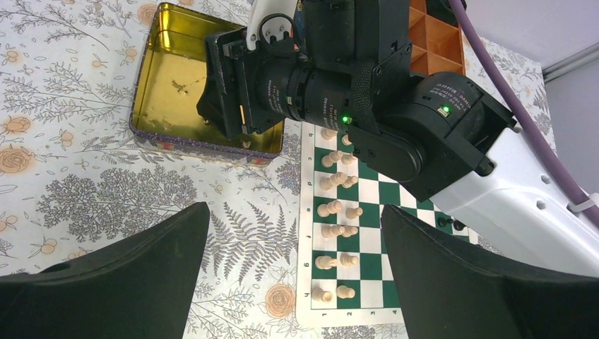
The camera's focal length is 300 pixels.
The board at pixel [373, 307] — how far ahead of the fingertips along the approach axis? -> 0.045 meters.
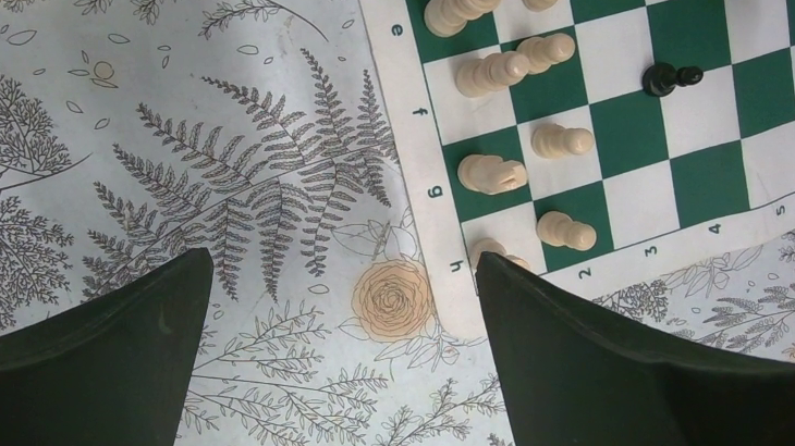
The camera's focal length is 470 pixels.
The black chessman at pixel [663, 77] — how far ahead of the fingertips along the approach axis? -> 0.099 meters.
